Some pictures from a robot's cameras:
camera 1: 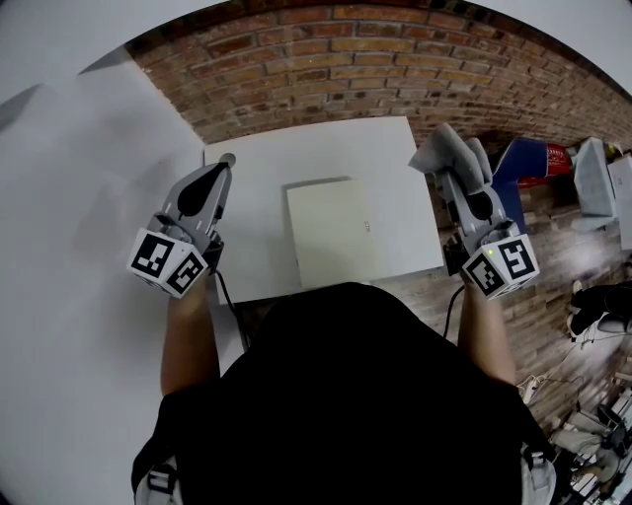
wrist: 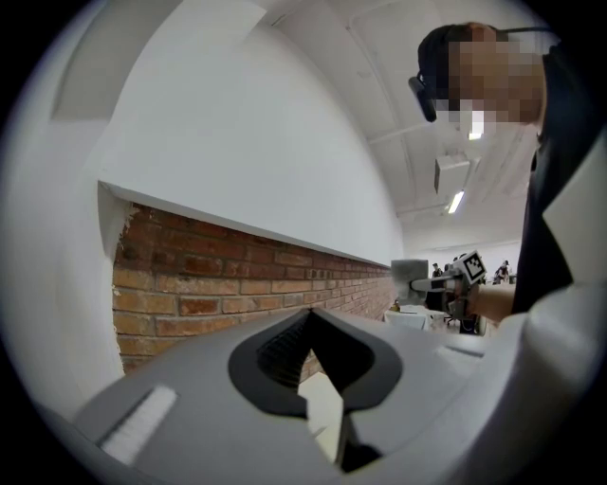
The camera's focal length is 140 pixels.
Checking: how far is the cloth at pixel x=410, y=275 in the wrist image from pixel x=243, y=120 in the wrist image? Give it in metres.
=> 0.608 m
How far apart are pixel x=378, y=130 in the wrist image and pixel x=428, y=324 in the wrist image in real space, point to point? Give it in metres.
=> 2.735 m
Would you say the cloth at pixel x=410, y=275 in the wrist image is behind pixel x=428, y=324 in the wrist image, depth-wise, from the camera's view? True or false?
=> false
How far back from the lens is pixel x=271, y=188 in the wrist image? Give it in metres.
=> 0.378 m
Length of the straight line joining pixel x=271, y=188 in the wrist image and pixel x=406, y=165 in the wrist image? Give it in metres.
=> 2.740 m
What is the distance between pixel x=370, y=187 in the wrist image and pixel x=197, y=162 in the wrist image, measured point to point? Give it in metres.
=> 1.396 m
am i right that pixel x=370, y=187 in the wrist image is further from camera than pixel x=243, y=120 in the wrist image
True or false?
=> true
